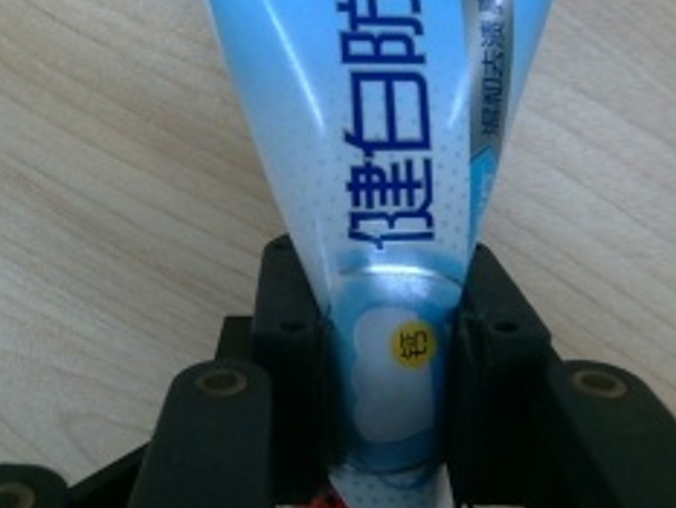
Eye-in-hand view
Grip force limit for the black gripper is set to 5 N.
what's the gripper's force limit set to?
5 N
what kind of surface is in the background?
light wood-grain surface
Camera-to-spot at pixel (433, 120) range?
Relative to the camera, the spot at pixel (433, 120) sits at a depth of 0.078 meters.
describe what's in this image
A black gripper is holding a blue and white tube with dark blue Chinese lettering over a light wood-grain surface.
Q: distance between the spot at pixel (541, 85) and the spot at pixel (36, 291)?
The distance of the spot at pixel (541, 85) from the spot at pixel (36, 291) is about 0.116 meters.
